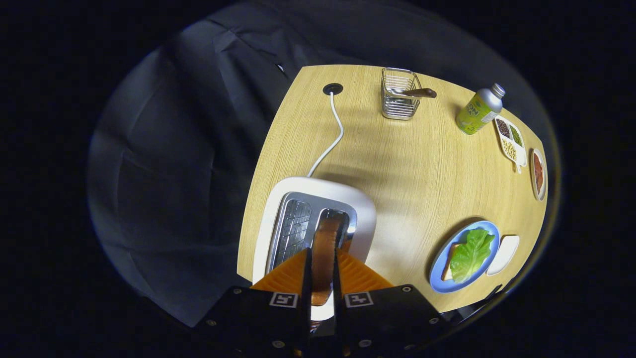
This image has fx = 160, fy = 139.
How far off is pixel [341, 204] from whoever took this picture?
I'd say 159 mm.
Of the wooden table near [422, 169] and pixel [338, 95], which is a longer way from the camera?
pixel [338, 95]
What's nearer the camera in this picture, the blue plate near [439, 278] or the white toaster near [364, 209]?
The white toaster is closest.
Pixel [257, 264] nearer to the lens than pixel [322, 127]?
yep
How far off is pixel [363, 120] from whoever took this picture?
Roughly 336 mm.
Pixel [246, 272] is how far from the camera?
About 359 mm from the camera.
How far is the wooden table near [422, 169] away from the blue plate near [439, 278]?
It's about 279 mm.
